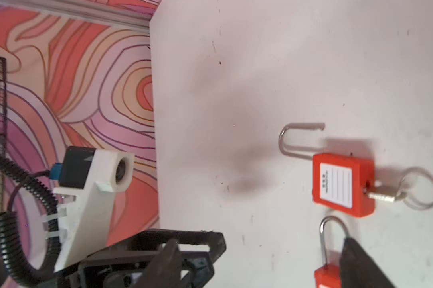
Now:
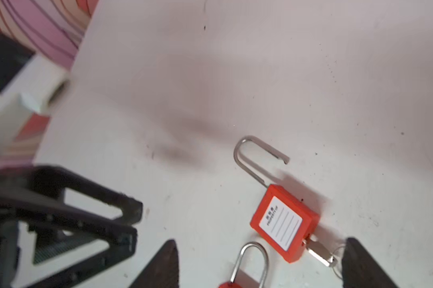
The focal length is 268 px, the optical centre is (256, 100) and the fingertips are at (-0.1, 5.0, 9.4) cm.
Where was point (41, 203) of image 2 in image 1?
[128, 255]
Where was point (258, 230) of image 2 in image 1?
[322, 202]
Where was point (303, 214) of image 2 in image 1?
[351, 165]
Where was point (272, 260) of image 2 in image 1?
[351, 225]
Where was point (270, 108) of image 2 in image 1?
[291, 92]
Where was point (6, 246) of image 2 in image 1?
out of view
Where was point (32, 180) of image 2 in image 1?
[130, 243]
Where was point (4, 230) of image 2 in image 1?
[109, 283]
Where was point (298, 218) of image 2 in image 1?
[348, 170]
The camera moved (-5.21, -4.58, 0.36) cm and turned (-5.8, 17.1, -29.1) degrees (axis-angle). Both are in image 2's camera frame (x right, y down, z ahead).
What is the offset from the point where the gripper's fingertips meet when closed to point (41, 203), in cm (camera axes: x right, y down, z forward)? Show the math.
In image 1: (128, 255)
Lens distortion: small
Corrected for the turn = (128, 255) rotated by (5.8, -17.1, 29.1) degrees = (-51, 137)
Parallax in x = -51 - 41 = -92 px
Pixels from centre = -51 - 256 = -307 px
Depth = (focal length × move right - pixels from centre × move ahead) / parallax = (268 × (-5.21) - (-307) × 0.36) / (-92) = (-1396.28 - (-110.52)) / (-92) = -1285.76 / (-92) = 14.0 cm
Right of the camera ≈ -11.2 cm
Down from the camera ≈ 5.1 cm
Offset = (right, down, depth) - fingertips = (-11.2, 5.1, 14.0) - (-0.1, 5.0, 9.4) = (-11.1, 0.1, 4.6) cm
Between the fingers? no
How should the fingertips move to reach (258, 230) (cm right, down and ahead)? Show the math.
In image 1: (322, 202)
Lens distortion: small
Corrected for the turn = (322, 202) rotated by (5.8, -17.1, 29.1) degrees = (194, 172)
Parallax in x = 194 - 258 = -64 px
Pixels from centre = 194 - 256 = -62 px
Depth = (focal length × move right - pixels from centre × move ahead) / parallax = (268 × (-5.21) - (-62) × 0.36) / (-64) = (-1396.28 - (-22.32)) / (-64) = -1373.96 / (-64) = 21.5 cm
Right of the camera ≈ 0.2 cm
Down from the camera ≈ 9.8 cm
Offset = (right, down, depth) - fingertips = (0.2, 9.8, 21.5) - (-0.1, 5.0, 9.4) = (0.3, 4.8, 12.1) cm
Between the fingers? no
